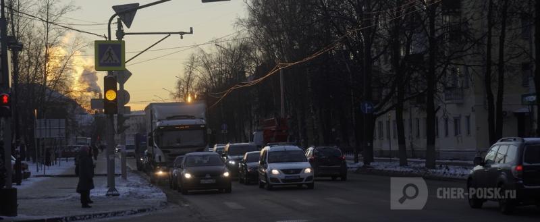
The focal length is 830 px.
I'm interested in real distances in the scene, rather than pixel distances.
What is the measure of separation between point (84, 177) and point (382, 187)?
37.9ft

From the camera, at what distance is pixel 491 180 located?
18.2 meters

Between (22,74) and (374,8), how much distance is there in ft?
95.4

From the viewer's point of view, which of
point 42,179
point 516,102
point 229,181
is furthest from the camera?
point 516,102

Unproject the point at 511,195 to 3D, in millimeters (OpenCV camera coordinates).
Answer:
(4926, 1722, 17016)

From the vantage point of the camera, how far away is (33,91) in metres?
63.2

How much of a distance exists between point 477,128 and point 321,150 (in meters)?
22.8

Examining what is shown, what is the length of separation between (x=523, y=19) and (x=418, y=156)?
35.1m

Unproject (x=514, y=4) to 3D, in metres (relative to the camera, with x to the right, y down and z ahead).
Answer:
(10.36, -4.52, 35.31)

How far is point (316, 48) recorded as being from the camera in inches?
2135

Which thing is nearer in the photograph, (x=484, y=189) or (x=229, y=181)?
(x=484, y=189)

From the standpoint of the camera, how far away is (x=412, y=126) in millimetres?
69625

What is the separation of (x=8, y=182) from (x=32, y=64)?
46251 millimetres

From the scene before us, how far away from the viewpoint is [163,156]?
37.7 metres

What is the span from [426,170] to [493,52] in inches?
777

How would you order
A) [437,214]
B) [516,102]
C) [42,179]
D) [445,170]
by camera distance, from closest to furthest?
[437,214], [445,170], [42,179], [516,102]

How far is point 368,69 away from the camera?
4562 centimetres

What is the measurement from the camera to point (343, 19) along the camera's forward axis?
1796 inches

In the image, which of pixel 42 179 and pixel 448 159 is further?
pixel 448 159

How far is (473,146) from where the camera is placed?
56781mm

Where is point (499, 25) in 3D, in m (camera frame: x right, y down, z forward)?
(12.48, -4.62, 45.28)

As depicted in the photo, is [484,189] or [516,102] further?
[516,102]

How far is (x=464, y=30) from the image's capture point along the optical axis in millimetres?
40062
